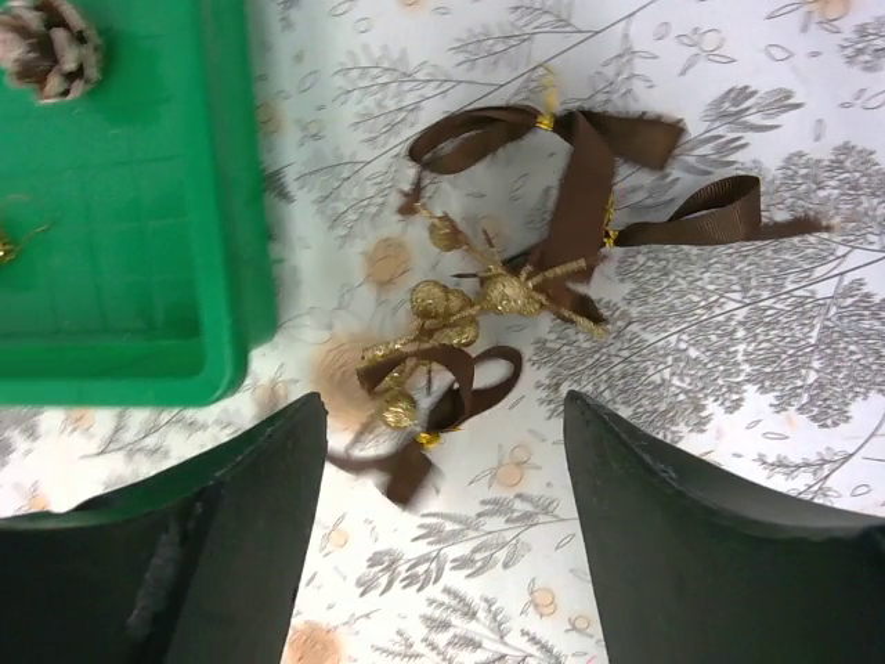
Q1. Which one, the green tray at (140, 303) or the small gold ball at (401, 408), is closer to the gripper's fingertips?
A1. the small gold ball

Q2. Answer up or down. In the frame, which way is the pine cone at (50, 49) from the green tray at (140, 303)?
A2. up

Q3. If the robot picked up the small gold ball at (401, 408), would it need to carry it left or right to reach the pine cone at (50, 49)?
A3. left

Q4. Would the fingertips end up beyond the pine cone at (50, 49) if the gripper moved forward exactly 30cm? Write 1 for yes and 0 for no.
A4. 1

